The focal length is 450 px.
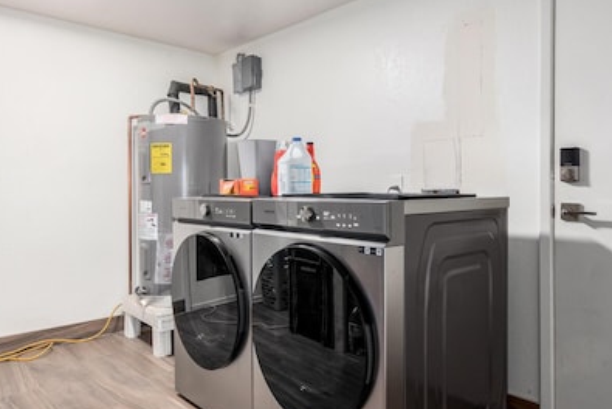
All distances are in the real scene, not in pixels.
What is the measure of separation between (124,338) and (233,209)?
6.00ft

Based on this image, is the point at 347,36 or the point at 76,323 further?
the point at 76,323

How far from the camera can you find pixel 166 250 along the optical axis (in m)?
2.88

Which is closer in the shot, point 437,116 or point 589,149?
point 589,149

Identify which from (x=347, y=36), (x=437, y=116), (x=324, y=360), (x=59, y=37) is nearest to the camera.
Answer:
(x=324, y=360)

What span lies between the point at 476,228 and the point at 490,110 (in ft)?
2.14

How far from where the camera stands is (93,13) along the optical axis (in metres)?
2.88

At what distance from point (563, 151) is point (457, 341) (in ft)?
2.75

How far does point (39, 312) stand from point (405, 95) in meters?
2.58

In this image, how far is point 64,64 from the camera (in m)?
3.07

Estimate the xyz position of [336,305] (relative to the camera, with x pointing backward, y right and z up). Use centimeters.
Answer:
(-132, 10, -29)

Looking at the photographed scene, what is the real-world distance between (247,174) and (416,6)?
46.8 inches

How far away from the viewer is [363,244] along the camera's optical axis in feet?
4.10

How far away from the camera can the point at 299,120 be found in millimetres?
2938

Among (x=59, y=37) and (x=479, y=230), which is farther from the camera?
(x=59, y=37)

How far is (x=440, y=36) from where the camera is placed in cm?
207

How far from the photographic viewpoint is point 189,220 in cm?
204

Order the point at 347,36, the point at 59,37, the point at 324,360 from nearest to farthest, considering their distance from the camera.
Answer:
1. the point at 324,360
2. the point at 347,36
3. the point at 59,37

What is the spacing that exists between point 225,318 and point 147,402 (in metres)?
0.70

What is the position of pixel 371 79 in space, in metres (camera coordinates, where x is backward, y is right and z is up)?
(-2.43, 0.37, 0.69)

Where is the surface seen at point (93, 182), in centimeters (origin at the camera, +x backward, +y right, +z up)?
(-320, -139, 16)

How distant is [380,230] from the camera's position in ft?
3.93

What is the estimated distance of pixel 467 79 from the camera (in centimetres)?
197
